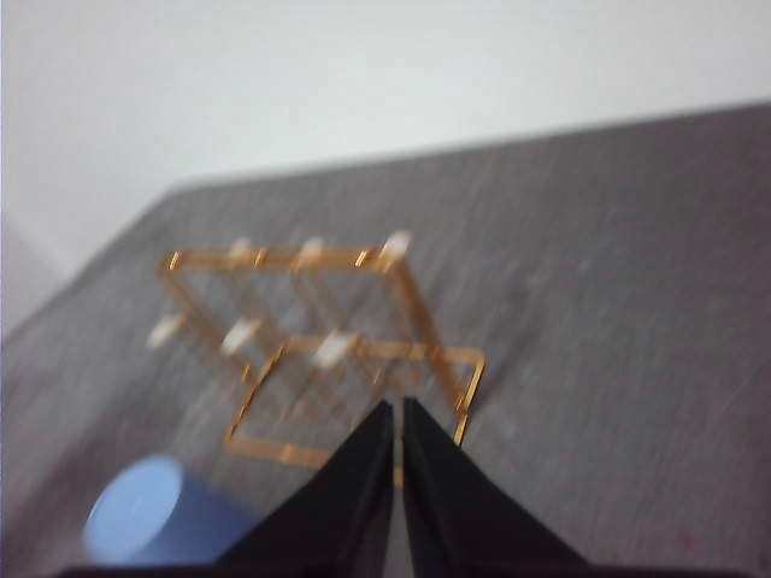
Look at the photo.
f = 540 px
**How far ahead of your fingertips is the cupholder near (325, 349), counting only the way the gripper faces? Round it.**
Roughly 0.17 m.

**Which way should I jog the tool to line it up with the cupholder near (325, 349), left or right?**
I'm going with left.

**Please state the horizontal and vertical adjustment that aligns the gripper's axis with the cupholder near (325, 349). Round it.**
It's 0.04 m to the left and 0.07 m down in the gripper's frame.

